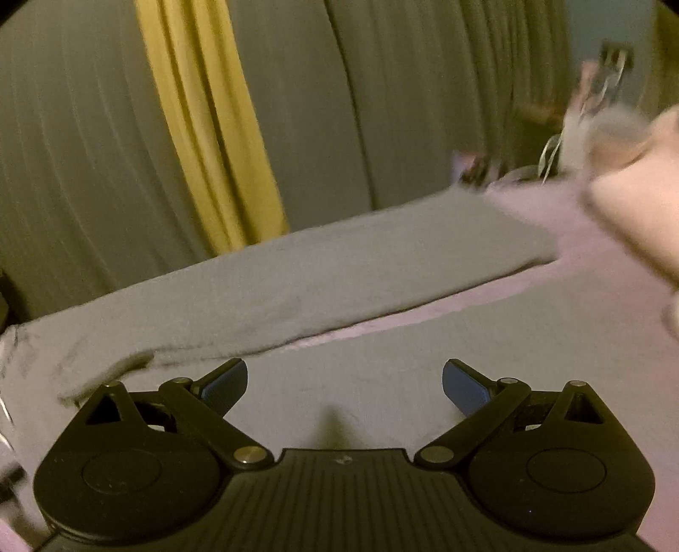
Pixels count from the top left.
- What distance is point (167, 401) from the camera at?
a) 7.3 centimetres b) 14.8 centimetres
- a)
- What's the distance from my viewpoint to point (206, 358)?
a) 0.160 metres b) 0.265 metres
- b)
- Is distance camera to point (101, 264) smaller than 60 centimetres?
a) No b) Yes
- a)
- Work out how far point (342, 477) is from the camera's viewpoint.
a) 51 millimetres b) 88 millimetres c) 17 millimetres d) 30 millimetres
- a)
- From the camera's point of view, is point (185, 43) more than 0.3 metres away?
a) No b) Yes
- b)
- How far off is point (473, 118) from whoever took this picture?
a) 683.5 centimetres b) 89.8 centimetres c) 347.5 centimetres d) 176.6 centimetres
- b)
